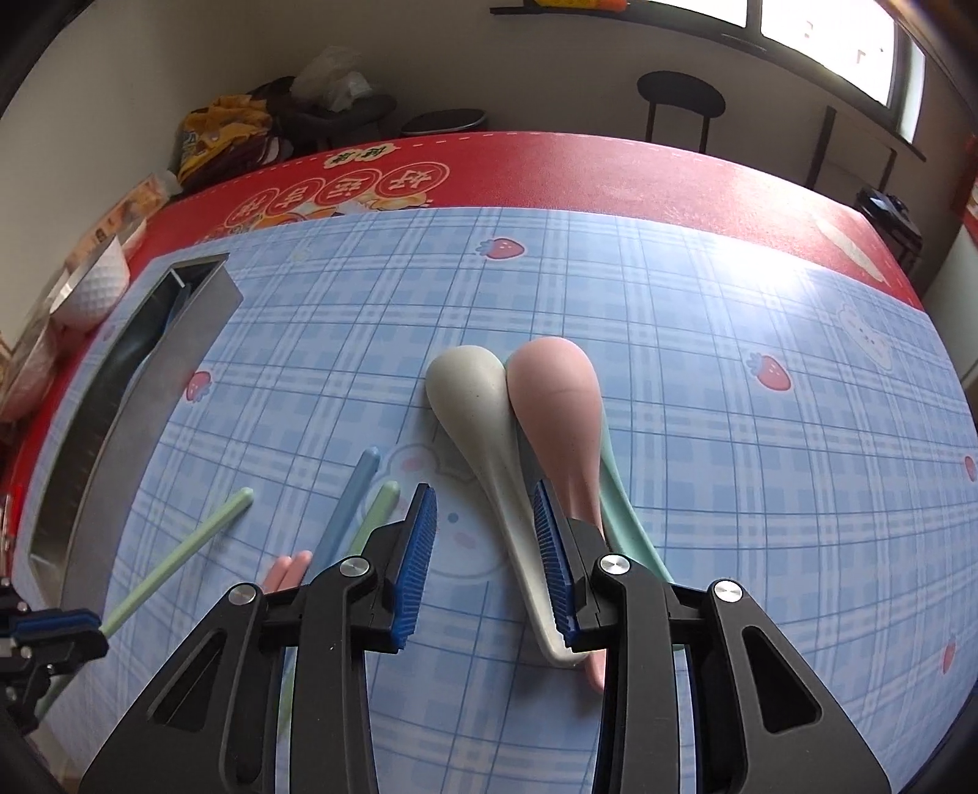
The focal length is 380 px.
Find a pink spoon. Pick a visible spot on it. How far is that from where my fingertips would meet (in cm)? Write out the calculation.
Where the fingertips would meet: at (485, 509), depth ≈ 12.9 cm
Pink spoon: at (551, 382), depth ≈ 14.2 cm
Forward = object depth - fingertip depth = 14.2 - 12.9 = 1.3 cm
Right of the fingertips ≈ 2.5 cm
Down from the fingertips ≈ -4.6 cm
Distance = √(forward² + right² + down²) = √(1.3² + 2.5² + (-4.6)²) = 5.4 cm
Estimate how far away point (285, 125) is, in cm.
65.5
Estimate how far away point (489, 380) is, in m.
0.155
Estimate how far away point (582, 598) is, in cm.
7.1
